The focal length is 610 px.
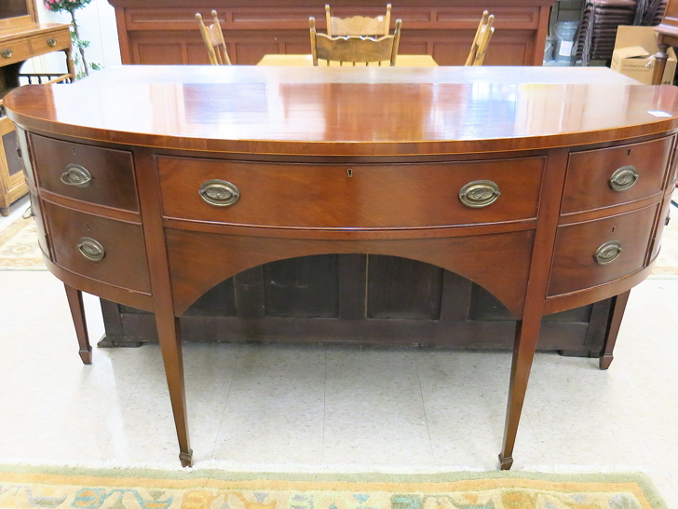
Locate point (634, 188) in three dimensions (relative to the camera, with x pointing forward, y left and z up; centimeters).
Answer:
(129, -63, 14)

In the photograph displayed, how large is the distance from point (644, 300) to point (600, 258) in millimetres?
1178

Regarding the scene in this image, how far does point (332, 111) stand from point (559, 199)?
0.52 metres

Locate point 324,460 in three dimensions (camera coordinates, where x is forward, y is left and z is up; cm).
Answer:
(156, 4, -52)

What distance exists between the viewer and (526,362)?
4.70ft

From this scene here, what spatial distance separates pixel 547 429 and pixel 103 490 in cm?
115

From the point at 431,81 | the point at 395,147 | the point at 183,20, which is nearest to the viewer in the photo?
the point at 395,147

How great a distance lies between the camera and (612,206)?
129 cm

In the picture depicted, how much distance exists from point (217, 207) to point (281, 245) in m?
0.15

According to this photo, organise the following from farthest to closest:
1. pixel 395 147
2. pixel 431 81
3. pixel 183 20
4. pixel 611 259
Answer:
pixel 183 20 → pixel 431 81 → pixel 611 259 → pixel 395 147

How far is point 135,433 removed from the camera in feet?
5.45

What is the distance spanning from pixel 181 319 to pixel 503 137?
1209 mm

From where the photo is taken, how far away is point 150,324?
1.97 m

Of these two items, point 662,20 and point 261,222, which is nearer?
point 261,222

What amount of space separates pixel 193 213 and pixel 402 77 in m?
0.89

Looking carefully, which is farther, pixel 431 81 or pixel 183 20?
pixel 183 20

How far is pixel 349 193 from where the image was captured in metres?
1.18

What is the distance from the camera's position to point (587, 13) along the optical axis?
626 cm

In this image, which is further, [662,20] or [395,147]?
[662,20]

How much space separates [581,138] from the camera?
1156 millimetres

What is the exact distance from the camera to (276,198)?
1197 mm

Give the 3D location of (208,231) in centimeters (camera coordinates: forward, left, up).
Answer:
(125, 27, 5)

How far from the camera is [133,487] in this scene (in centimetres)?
148
